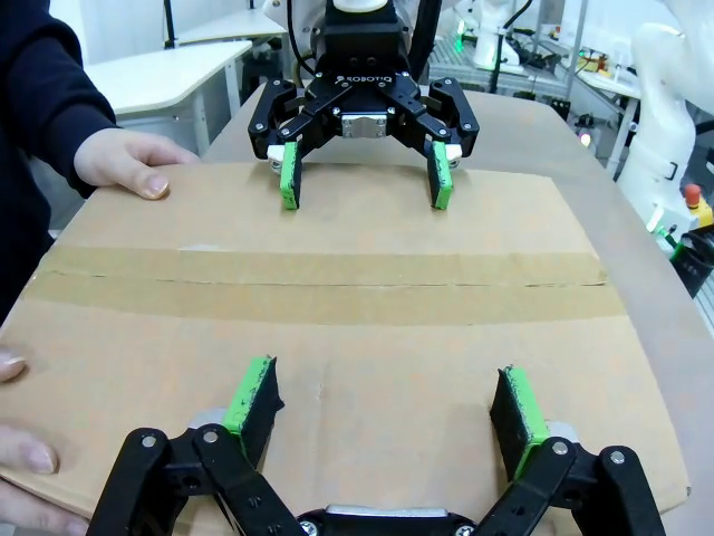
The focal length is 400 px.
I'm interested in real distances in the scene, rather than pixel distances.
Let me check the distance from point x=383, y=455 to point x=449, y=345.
56 mm
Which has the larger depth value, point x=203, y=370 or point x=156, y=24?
Point x=156, y=24
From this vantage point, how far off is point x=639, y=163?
549 mm
